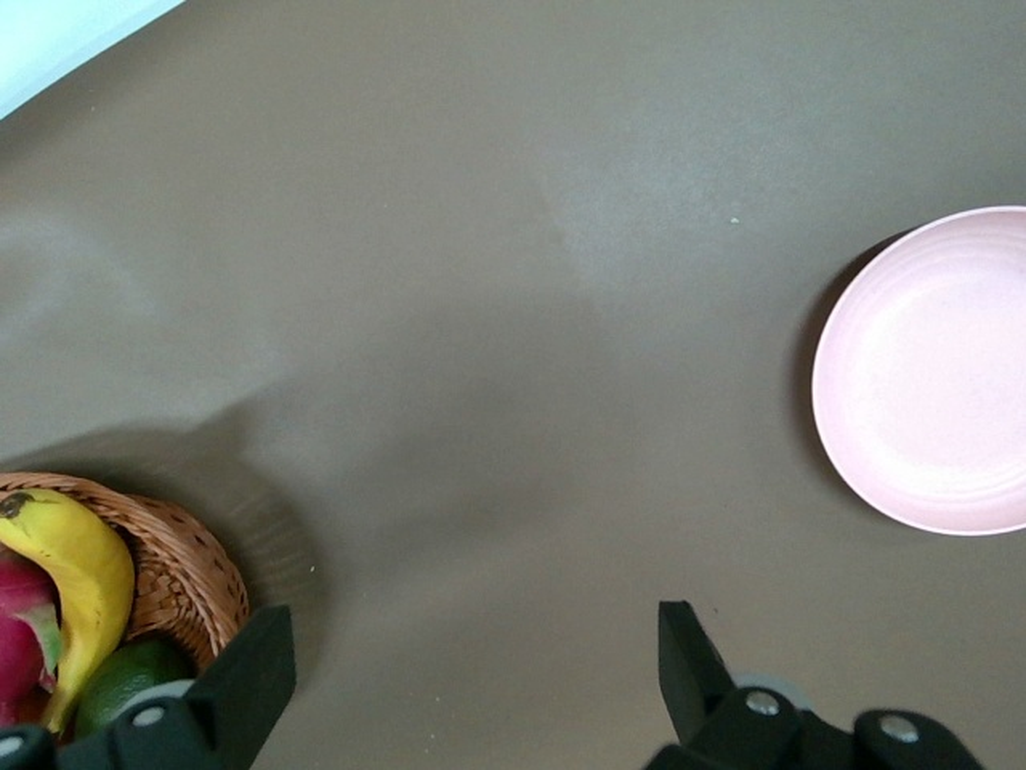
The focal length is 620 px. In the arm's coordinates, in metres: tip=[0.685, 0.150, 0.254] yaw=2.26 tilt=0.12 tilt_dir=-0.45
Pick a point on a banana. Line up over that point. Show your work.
Banana: pixel (44, 525)
Where the gripper would land: (537, 413)
Error right in the picture ≈ -0.260 m
Error up in the picture ≈ -0.039 m
Picture right, in the arm's axes = (cos(yaw), sin(yaw)) = (cos(2.26), sin(2.26)) = (-0.636, 0.772)
Picture up, in the arm's axes = (-sin(yaw), cos(yaw)) = (-0.772, -0.636)
Move = error right · picture right + error up · picture up = -0.260 · (-0.636, 0.772) + (-0.039) · (-0.772, -0.636) = (0.195, -0.176) m
Target = tip + move = (0.685, 0.150) + (0.195, -0.176) = (0.880, -0.026) m
Length of the move = √(0.195² + (-0.176)²) = 0.263 m
Lined up already (within 0.02 m)? 0.263 ≥ 0.02, so no
